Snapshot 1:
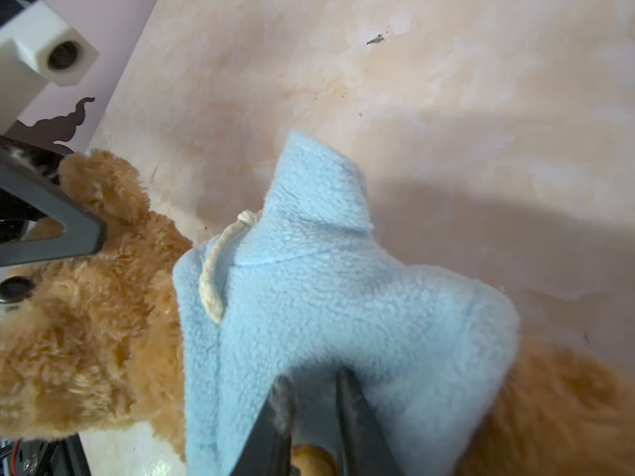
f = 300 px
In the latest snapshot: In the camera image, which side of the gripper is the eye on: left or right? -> left
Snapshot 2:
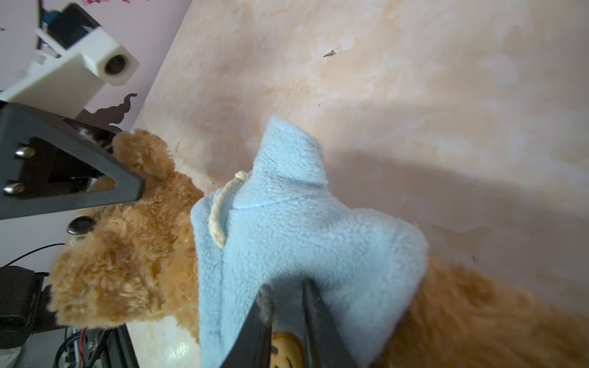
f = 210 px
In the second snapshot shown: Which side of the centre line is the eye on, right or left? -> left
